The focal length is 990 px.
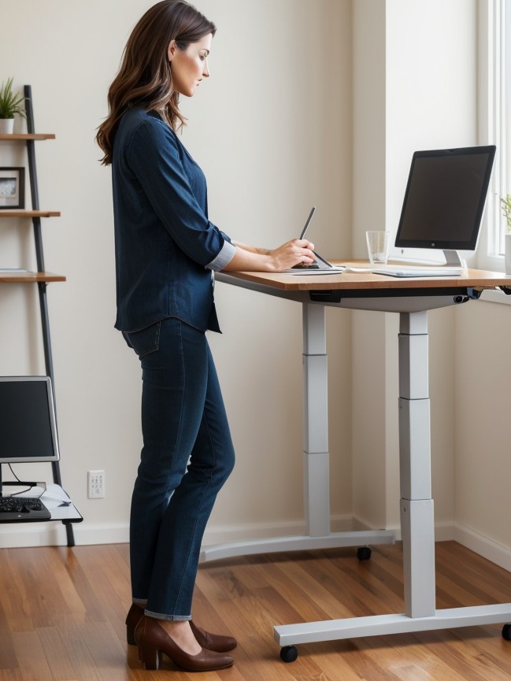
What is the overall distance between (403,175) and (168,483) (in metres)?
1.54

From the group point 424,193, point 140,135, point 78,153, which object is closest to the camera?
point 140,135

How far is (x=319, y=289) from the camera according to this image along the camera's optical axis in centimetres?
220

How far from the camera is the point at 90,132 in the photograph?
3.40 m

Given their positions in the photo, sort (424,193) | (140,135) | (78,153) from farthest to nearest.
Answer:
(78,153), (424,193), (140,135)

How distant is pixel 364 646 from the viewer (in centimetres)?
259

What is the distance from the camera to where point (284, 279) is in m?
2.27

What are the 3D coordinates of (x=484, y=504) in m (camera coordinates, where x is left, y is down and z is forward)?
(-0.78, 0.55, 3.35)

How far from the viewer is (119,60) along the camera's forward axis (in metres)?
3.39

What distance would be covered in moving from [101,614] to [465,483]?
53.8 inches

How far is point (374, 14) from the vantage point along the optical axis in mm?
3413

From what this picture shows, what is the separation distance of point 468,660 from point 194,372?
3.33 ft

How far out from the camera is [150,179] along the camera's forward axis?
7.29ft

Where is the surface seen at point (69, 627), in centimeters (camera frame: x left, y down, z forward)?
(51, 79, 274)

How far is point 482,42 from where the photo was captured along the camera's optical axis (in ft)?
11.1

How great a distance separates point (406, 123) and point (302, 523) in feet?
4.97

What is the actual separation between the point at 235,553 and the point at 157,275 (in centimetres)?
133

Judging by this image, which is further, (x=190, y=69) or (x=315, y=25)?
(x=315, y=25)

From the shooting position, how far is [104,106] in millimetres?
3392

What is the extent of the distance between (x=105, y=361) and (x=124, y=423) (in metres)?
0.23

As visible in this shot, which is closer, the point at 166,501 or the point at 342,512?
the point at 166,501

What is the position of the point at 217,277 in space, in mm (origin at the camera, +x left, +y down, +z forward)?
(116, -193, 3031)

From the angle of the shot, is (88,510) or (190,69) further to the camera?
(88,510)
